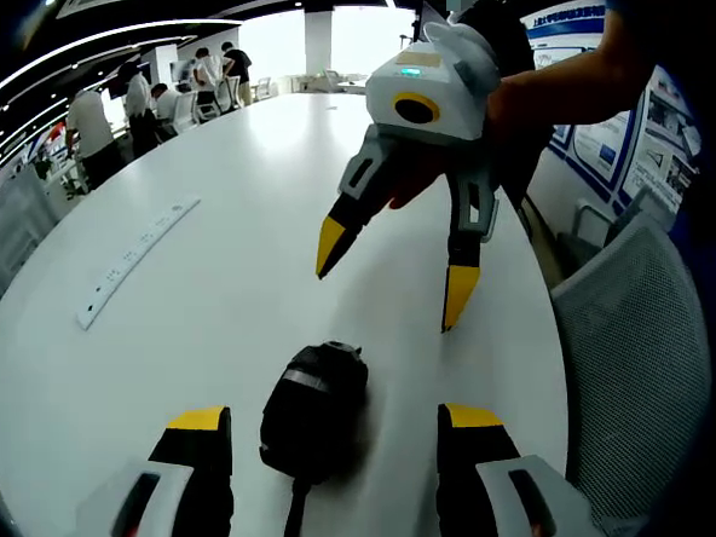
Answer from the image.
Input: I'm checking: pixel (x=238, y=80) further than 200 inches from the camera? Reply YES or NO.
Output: NO
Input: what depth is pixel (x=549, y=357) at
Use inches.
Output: Roughly 8.3 inches
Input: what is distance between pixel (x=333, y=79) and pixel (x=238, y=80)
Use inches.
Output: Roughly 55.3 inches
